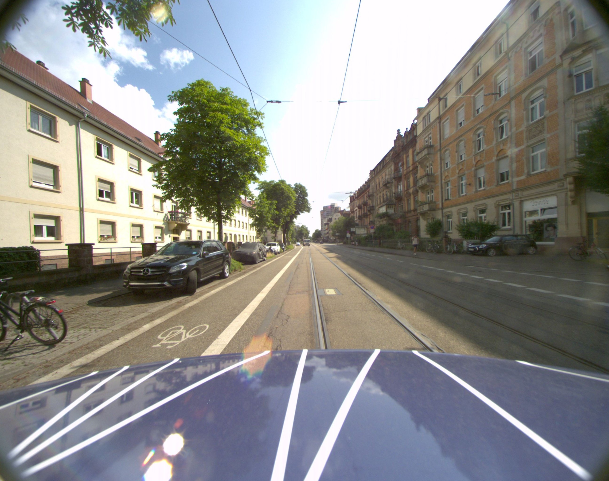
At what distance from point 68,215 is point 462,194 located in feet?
113

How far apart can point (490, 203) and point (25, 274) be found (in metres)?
30.1

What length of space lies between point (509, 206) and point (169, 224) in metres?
35.7

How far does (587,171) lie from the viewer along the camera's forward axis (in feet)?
31.5

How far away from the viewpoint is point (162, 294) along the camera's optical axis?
20.0 ft

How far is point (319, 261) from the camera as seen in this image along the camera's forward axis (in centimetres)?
1590

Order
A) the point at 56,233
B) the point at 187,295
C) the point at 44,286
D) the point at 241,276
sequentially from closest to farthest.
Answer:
the point at 187,295 → the point at 44,286 → the point at 241,276 → the point at 56,233

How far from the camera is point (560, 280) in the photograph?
7.60 m

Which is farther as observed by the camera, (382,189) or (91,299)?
(382,189)

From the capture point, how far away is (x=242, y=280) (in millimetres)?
9827

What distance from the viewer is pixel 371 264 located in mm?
13279

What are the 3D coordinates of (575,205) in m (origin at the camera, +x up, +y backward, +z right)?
(2.39, -13.82, 17.43)

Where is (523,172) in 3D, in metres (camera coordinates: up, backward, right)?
(5.51, -16.82, 17.13)

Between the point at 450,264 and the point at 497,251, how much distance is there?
15.8 ft

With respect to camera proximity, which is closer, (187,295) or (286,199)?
(187,295)

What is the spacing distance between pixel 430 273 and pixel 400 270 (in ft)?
4.27

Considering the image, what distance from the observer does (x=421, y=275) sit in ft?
29.4

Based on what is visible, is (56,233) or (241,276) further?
(56,233)

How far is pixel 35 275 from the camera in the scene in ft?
23.4

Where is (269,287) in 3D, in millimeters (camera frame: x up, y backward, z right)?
(-1664, -8032, -1343)

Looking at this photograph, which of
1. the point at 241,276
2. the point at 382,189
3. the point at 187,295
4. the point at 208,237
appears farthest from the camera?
the point at 382,189

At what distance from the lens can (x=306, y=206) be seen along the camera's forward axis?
43794 mm

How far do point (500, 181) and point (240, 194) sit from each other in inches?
885
